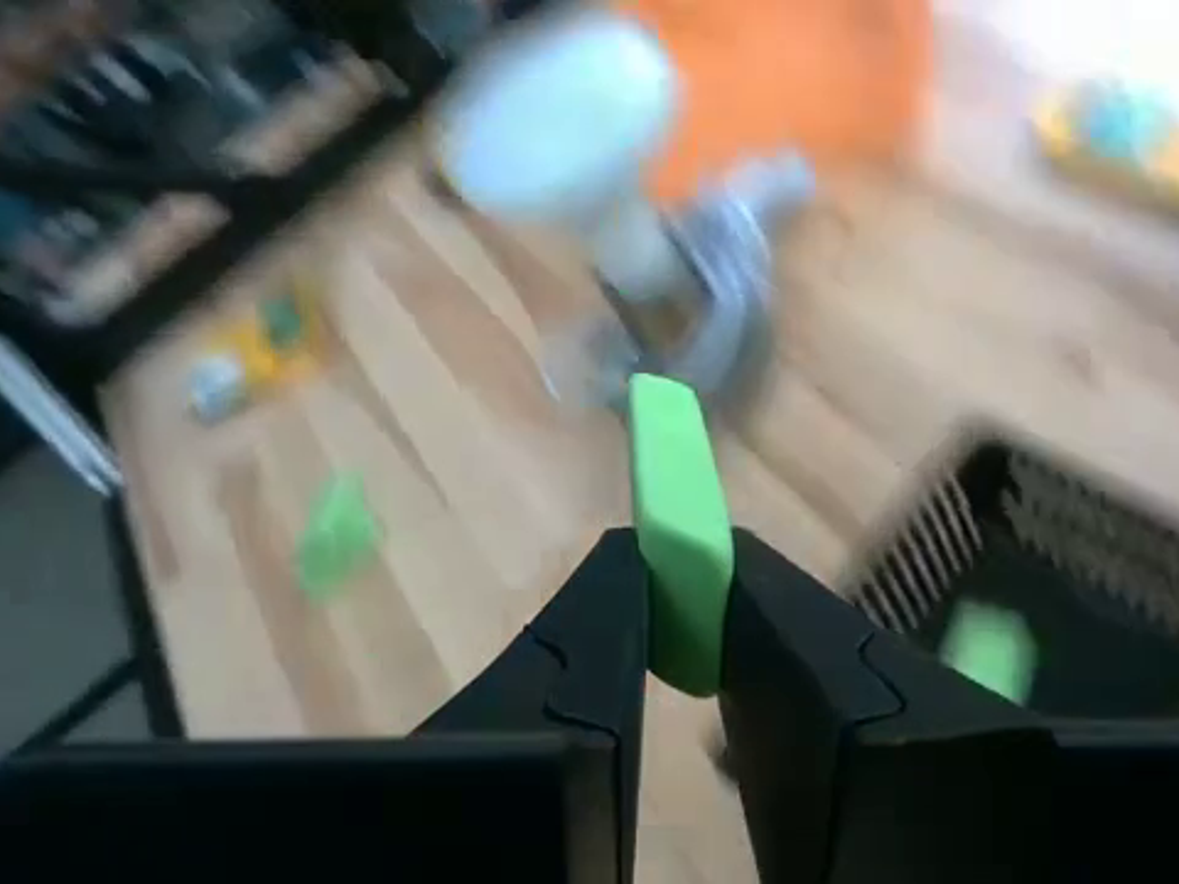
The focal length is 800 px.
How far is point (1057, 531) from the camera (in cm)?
29.1
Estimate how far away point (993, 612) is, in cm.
29.8
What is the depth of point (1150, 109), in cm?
37.5
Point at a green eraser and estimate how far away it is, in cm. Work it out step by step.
Pixel: (676, 487)
Edge pixels: (641, 537), (731, 530)
Size in the image = sqrt((731 - 641)**2 + (537 - 530)**2) = 90 px
Actual size ~ 1.1 cm
Distance from the camera = focal length * actual size / size in the image = 800 * 1.1 / 90 = 9.8 cm
